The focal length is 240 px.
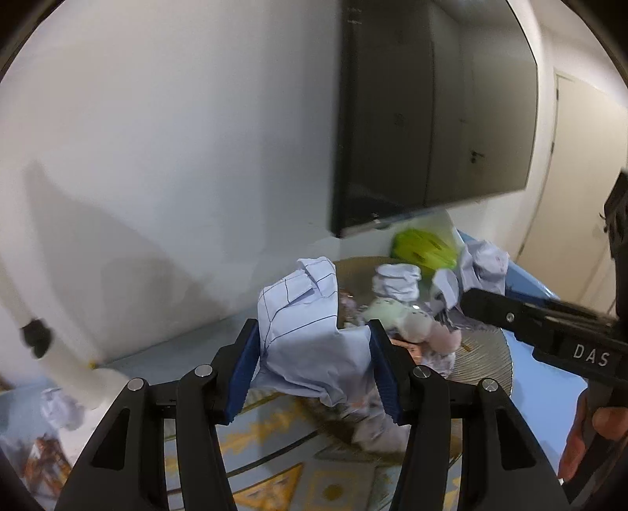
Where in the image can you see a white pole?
[59,354]

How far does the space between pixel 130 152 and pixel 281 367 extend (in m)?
0.221

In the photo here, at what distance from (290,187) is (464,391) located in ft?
0.810

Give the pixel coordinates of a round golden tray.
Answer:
(482, 361)

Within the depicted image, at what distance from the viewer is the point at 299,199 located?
270 mm

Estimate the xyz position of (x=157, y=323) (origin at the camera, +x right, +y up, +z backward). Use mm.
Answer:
(-204, -73, -256)

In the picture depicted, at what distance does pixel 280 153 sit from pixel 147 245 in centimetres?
17.2

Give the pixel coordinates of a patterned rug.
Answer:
(274, 482)

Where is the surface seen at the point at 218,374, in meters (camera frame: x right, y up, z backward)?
(-0.032, -0.036, -0.070)

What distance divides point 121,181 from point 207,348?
0.711ft

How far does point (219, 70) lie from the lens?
0.494 feet

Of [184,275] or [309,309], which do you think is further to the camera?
[184,275]

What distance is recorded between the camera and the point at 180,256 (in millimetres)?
240

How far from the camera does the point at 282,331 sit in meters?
0.097

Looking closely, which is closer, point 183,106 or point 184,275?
point 183,106

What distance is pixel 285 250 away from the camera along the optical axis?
30.0 centimetres

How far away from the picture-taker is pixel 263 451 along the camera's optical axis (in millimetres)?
175

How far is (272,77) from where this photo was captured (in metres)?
0.175

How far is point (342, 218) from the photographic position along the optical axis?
0.608 feet

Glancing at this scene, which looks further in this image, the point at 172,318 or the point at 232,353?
the point at 172,318
